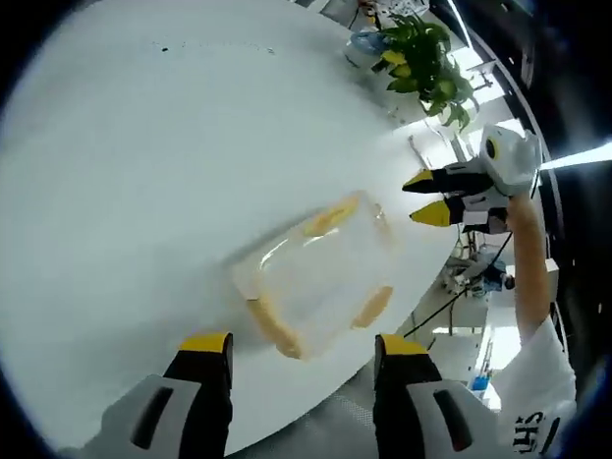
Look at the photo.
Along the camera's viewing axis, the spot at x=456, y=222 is 200 millimetres out.
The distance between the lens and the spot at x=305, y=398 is 207 millimetres.
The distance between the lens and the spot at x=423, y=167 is 605 millimetres.
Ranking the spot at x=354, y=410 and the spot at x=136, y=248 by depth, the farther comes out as the spot at x=354, y=410.
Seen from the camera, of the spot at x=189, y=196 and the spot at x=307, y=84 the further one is the spot at x=307, y=84.
